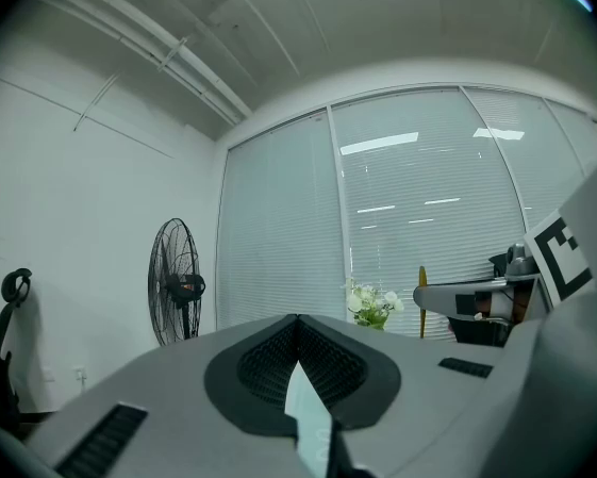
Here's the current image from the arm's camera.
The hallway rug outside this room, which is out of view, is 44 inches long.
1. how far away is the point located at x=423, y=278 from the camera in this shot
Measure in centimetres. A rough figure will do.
15
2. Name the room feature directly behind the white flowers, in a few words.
a glass wall with blinds
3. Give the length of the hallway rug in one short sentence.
The hallway rug is 44 inches long.
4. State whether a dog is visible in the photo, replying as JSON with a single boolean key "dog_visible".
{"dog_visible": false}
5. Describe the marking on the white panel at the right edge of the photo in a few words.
black blocky square marker pattern
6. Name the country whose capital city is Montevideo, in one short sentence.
Montevideo is the capital of Uruguay.
